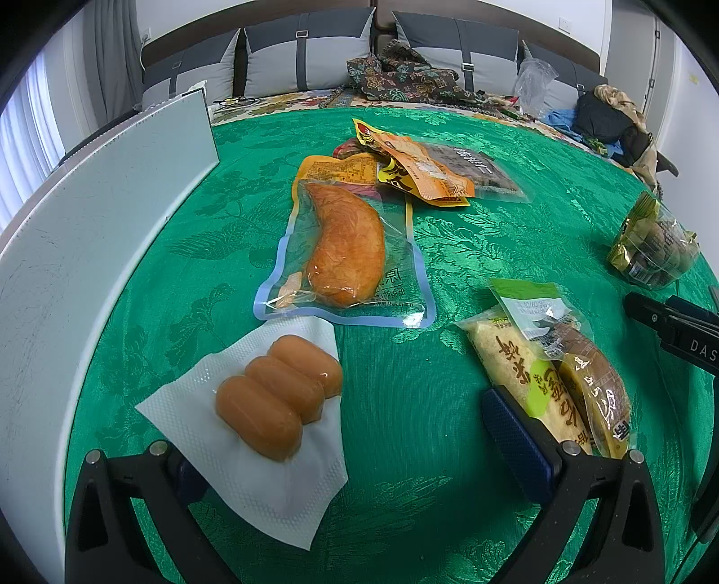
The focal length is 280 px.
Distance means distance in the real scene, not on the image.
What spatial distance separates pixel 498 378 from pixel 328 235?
10.7 cm

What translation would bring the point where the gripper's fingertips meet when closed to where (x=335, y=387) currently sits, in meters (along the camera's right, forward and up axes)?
(-0.010, -0.028, 0.005)

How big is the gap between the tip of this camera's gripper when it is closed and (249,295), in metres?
0.076

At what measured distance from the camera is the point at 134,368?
11.4 cm

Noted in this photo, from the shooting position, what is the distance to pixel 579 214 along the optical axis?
7.93 inches

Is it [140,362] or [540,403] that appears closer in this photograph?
[540,403]

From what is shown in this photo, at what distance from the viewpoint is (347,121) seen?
0.325 metres

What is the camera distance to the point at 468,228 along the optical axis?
17.6cm

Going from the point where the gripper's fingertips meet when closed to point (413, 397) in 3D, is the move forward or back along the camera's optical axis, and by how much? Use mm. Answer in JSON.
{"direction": "back", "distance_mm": 20}

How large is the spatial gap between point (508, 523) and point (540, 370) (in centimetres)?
6.8

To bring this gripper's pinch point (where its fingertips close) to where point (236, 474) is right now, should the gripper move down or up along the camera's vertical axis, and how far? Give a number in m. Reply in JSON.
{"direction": "down", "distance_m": 0.018}

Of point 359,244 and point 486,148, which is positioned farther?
point 486,148

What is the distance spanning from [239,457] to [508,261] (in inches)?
6.95

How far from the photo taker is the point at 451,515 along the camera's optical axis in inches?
3.17

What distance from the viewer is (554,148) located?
1.086ft

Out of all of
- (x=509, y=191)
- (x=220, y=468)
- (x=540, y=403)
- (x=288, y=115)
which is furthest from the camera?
(x=288, y=115)

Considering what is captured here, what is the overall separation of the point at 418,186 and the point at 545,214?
0.125 meters

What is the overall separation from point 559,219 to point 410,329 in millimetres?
186

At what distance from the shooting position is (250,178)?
22.6 centimetres

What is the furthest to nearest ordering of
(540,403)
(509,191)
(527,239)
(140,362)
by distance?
(509,191), (527,239), (140,362), (540,403)

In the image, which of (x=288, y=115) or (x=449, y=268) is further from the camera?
(x=288, y=115)

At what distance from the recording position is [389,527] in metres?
0.079

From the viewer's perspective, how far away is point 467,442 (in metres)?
0.098

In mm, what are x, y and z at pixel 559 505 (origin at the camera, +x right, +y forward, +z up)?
(47, 40, -46)

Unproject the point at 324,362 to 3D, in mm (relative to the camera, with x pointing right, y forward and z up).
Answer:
(-14, 102, -20)

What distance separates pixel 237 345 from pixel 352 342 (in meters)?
0.051

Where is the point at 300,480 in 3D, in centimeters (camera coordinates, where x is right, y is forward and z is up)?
(-2.2, 8.3, -6.0)
